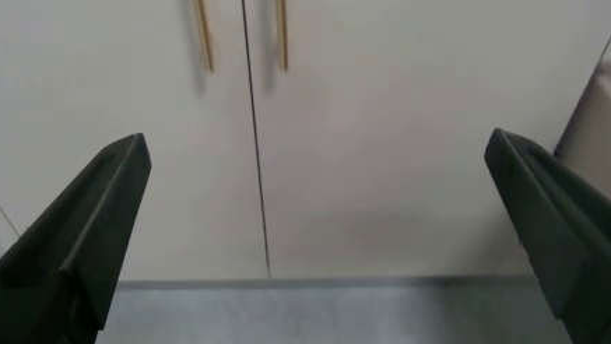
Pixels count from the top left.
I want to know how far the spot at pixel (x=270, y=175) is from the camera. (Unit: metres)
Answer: 0.619 meters.
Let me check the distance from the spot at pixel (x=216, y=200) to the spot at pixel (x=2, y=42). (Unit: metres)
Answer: 0.318 meters.
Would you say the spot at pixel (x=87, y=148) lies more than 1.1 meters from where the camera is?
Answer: No.
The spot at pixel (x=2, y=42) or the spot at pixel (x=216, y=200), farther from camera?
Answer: The spot at pixel (x=216, y=200).
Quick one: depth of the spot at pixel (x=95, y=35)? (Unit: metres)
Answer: 0.462 meters.
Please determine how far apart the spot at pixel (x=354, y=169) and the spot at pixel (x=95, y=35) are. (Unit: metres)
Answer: 0.352 meters.
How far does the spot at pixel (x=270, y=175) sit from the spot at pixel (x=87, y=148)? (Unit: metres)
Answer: 0.236 meters.
